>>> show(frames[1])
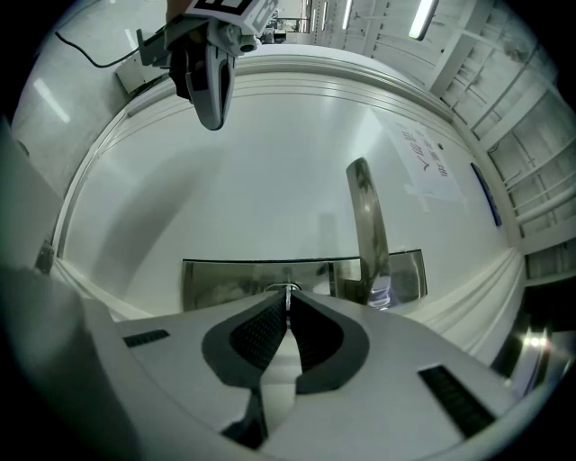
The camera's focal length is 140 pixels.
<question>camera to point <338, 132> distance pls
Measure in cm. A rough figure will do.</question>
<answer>About 24 centimetres.</answer>
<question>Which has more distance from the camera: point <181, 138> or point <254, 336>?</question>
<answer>Point <181, 138>.</answer>
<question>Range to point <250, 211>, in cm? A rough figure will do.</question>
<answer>About 18 centimetres.</answer>
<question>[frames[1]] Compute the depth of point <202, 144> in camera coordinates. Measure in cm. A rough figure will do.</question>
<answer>About 22 centimetres.</answer>
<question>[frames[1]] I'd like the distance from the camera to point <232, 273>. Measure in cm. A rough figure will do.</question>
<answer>About 15 centimetres.</answer>
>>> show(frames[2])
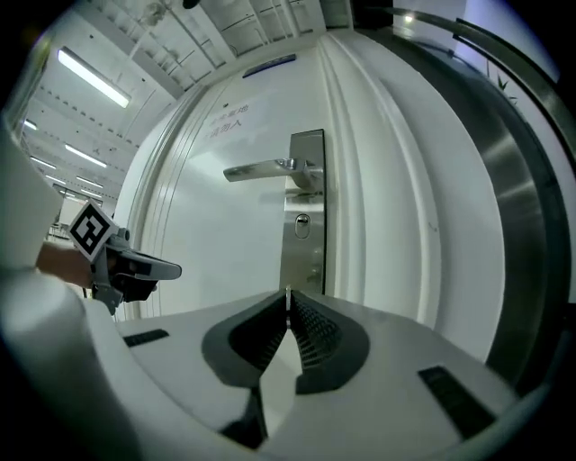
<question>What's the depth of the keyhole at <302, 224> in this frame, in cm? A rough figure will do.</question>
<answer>About 21 centimetres.</answer>
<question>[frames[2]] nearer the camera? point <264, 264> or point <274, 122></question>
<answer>Point <264, 264>.</answer>
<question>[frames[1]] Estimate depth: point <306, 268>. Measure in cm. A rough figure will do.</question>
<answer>About 15 centimetres.</answer>
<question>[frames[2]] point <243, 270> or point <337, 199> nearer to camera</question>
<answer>Point <337, 199>.</answer>
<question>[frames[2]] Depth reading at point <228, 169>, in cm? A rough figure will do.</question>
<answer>About 20 centimetres.</answer>
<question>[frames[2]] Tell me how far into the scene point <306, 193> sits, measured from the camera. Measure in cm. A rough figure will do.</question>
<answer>About 22 centimetres.</answer>
